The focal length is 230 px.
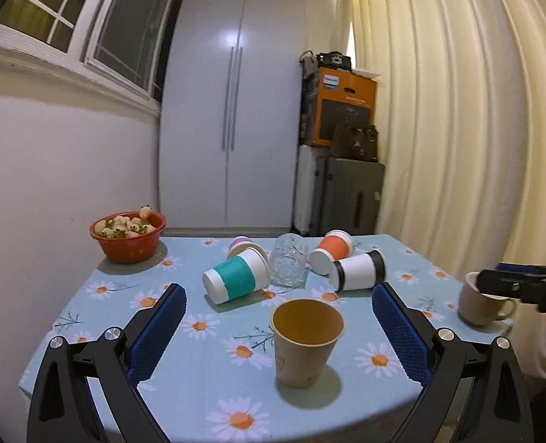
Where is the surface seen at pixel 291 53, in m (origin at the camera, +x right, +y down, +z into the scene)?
(0.130, -1.246, 1.409)

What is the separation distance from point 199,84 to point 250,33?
55.4cm

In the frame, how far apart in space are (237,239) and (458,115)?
1.05m

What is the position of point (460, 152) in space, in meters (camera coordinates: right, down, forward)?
(0.820, -0.304, 0.748)

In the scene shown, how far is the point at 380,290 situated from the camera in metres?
0.10

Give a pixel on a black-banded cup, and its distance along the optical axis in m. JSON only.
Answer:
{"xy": [359, 270], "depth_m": 0.375}

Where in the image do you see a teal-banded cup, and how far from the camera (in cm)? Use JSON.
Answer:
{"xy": [236, 276], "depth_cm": 33.8}

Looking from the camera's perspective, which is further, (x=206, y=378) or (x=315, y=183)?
(x=315, y=183)

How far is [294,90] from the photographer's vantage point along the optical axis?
151.1cm

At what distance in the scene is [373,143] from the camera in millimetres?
1279

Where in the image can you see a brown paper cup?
[307,342]

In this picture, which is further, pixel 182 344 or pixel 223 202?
pixel 223 202

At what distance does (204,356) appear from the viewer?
241 mm

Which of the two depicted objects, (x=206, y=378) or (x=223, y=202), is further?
(x=223, y=202)

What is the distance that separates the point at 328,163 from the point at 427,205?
1.997 feet

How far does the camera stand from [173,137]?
1461 millimetres

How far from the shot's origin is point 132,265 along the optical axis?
1.367 feet

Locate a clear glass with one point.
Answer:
(289, 261)

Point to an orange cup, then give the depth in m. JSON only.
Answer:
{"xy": [333, 250], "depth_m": 0.447}

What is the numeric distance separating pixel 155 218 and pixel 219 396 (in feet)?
1.43

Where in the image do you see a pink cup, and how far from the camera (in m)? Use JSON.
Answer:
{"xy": [242, 244], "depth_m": 0.400}

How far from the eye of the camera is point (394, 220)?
4.044 feet

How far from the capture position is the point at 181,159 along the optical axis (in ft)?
4.99
